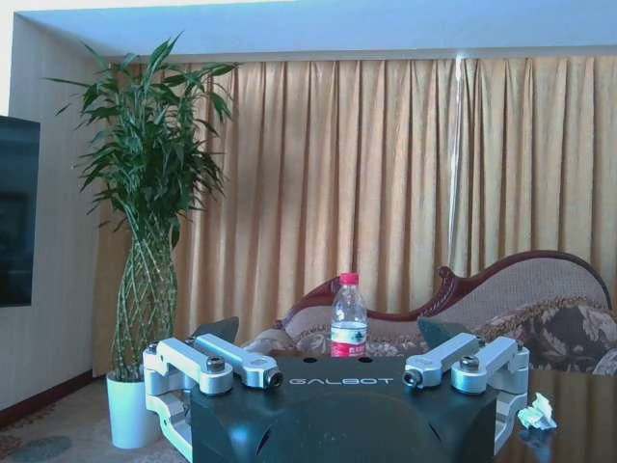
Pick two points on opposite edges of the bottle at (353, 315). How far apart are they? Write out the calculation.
True span ≈ 5.8 cm
Endpoints: (332, 314), (366, 316)
Span in pixels = √((366 - 332)² + (316 - 314)²) = 34 px
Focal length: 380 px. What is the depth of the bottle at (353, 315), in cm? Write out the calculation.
Distance = focal length × true span / span in pixels = 380 × 5.8 / 34 = 64.8 cm
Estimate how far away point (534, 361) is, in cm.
161.1
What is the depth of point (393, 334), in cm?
188.0
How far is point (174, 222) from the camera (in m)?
2.06
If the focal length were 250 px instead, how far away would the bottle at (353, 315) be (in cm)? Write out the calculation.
Distance = focal length × true span / span in pixels = 250 × 5.8 / 34 = 42.6 cm
